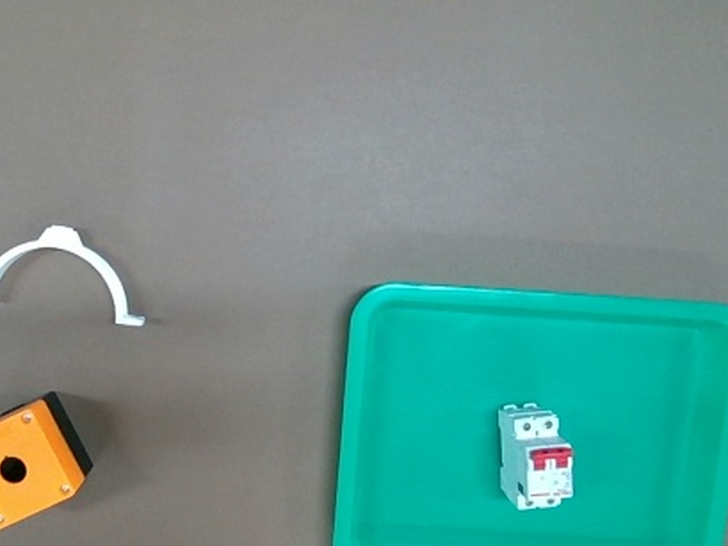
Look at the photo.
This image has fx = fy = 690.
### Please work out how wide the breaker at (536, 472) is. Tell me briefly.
0.060 m, roughly.

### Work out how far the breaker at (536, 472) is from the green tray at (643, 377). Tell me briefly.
Just about 0.145 m.

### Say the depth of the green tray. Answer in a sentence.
The green tray sits about 0.584 m away.

